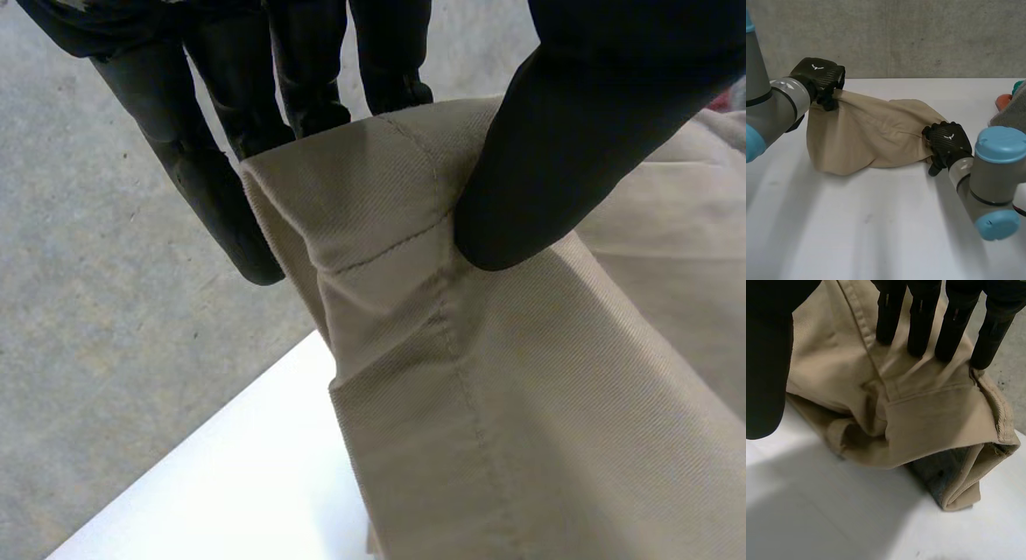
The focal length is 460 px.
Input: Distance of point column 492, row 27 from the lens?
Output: 71.8cm
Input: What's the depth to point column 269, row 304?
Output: 62.3cm
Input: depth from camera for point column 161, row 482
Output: 54.0cm
